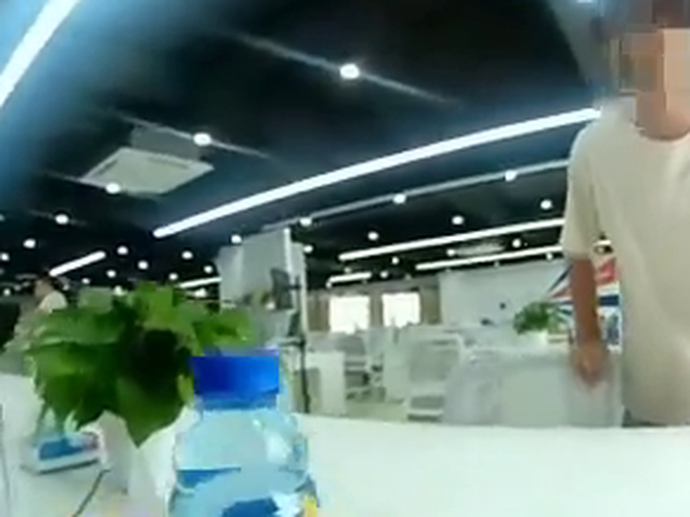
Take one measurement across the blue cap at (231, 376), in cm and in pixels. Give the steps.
Physical size ≈ 3.6 cm
Opposite edges: (194, 376), (280, 376)
Size in pixels = 280 − 194 = 86 px
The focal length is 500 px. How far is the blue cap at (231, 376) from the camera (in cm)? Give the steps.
Depth = focal length × physical size / size in pixels = 500 × 3.6 / 86 = 20.9 cm
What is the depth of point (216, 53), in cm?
299.1
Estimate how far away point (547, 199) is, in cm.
495.4
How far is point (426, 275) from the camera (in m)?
5.406
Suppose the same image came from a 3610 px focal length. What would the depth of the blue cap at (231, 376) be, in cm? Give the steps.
Depth = focal length × physical size / size in pixels = 3610 × 3.6 / 86 = 151.1 cm
